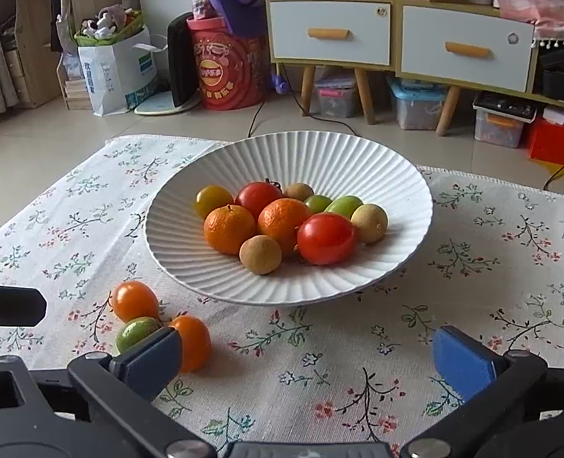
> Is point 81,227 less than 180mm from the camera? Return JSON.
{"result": false}
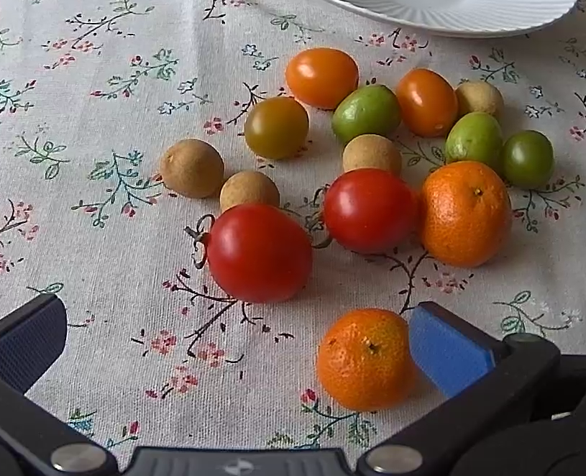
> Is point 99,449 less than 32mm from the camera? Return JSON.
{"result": false}
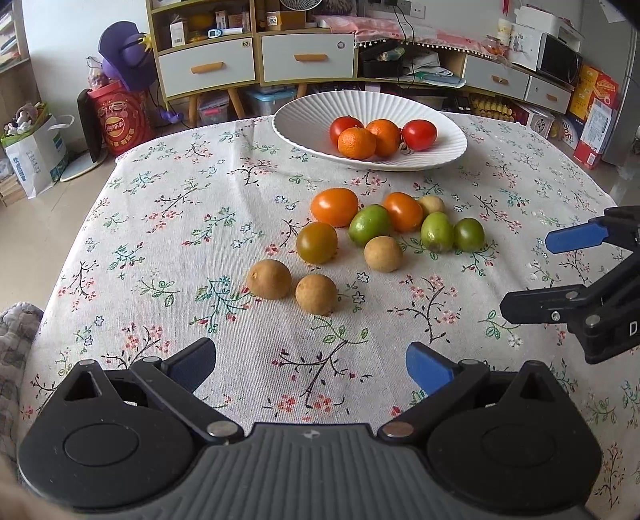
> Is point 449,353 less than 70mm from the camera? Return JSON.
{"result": false}
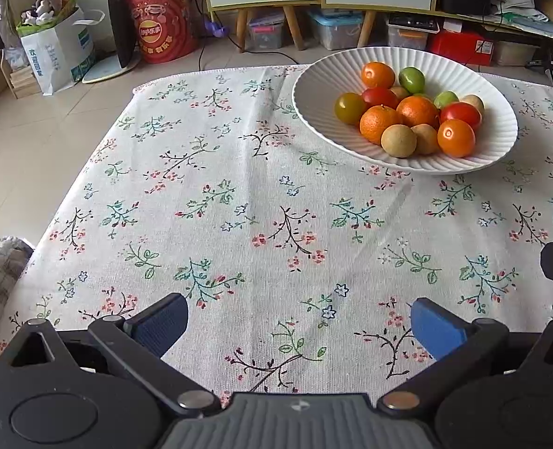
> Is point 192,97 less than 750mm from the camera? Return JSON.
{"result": true}
